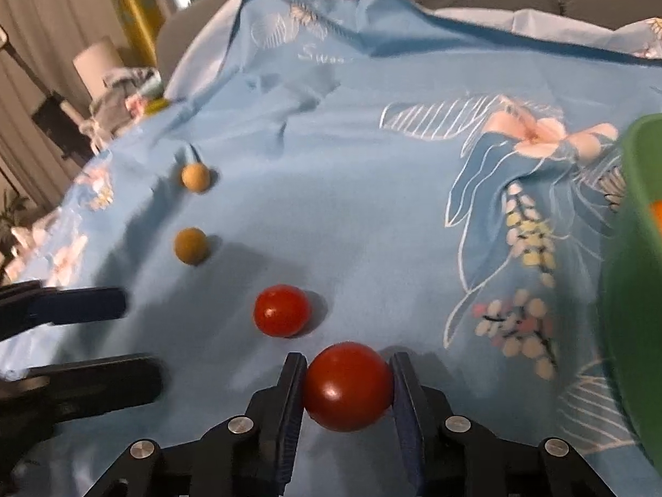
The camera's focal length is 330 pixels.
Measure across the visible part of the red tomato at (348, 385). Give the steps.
Physical size ≈ 3.1 cm
Edge pixels: (347, 432), (350, 341)
Apparent size = √((350 - 347)² + (432 - 341)²) = 91 px
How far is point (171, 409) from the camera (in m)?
0.152
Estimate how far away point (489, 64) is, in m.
0.326
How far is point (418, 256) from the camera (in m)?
0.180
